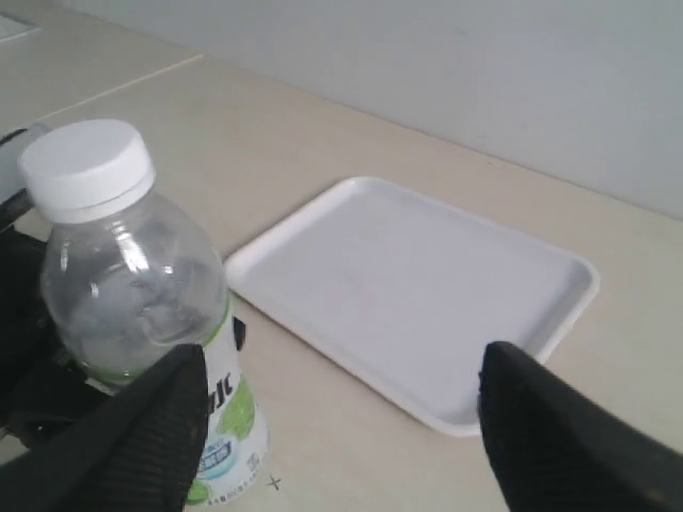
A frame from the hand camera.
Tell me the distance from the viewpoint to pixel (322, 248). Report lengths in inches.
Pixel (322, 248) sits about 18.8 inches away.

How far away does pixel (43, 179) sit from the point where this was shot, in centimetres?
16.5 centimetres, roughly.

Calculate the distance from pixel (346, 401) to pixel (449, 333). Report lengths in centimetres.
Roughly 9.3 centimetres in a straight line.

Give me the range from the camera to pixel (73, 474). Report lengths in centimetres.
That's 6.9 centimetres.

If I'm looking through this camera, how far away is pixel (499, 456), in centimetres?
Pixel (499, 456) sits about 10.9 centimetres away.

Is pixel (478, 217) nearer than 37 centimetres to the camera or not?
No.

